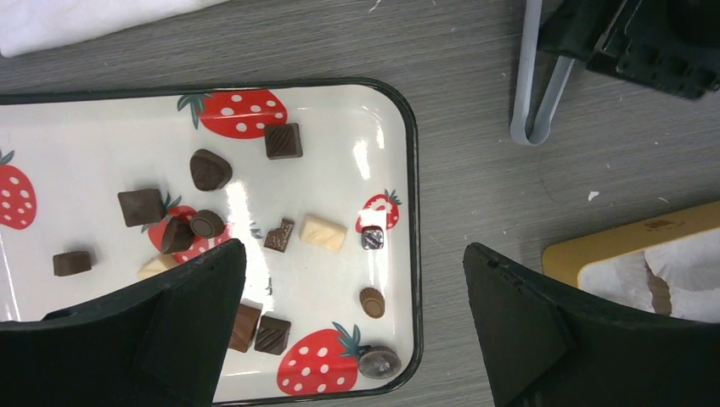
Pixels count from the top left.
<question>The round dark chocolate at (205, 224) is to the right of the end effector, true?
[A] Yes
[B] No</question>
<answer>B</answer>
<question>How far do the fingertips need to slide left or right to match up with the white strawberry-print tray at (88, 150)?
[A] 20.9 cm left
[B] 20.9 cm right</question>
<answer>A</answer>
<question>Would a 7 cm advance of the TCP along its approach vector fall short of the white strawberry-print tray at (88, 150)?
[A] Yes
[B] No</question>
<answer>A</answer>
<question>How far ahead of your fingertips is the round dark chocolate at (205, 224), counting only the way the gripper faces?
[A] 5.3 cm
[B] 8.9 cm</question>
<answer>B</answer>
